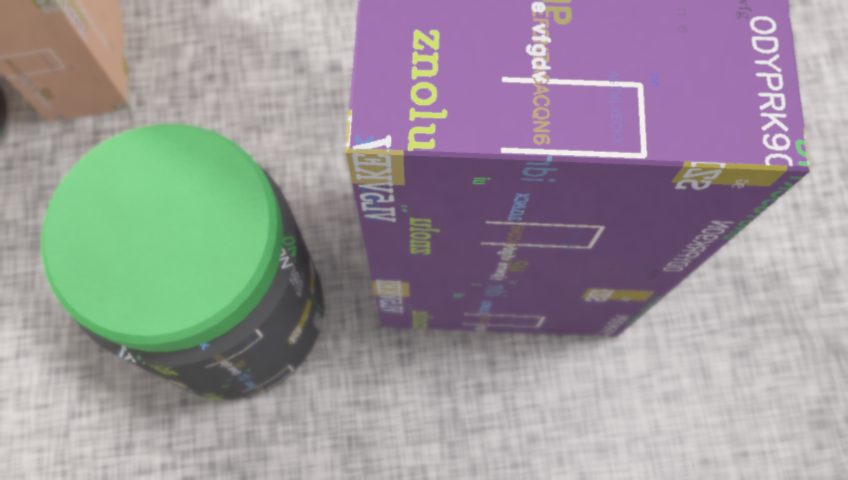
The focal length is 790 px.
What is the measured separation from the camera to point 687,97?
16.8cm

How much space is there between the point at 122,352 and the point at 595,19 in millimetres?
163

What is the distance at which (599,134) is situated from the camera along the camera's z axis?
0.165 m

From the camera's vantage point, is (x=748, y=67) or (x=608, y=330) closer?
(x=748, y=67)

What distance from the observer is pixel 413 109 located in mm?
167

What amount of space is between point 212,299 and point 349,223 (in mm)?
123

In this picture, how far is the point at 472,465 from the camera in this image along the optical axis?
30.6 centimetres

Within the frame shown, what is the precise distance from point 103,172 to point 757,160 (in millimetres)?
178

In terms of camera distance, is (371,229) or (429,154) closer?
(429,154)

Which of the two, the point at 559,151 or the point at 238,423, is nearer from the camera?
the point at 559,151

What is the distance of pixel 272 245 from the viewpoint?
0.744 feet

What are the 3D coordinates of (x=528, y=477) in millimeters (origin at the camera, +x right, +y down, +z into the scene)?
(40, 92, 304)

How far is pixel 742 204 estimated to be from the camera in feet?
0.596

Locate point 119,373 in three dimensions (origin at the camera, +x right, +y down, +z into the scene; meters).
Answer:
(-0.123, 0.054, 0.316)

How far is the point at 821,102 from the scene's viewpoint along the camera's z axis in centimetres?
35.8

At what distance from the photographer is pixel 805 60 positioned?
0.365 metres

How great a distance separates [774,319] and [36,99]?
0.323 metres
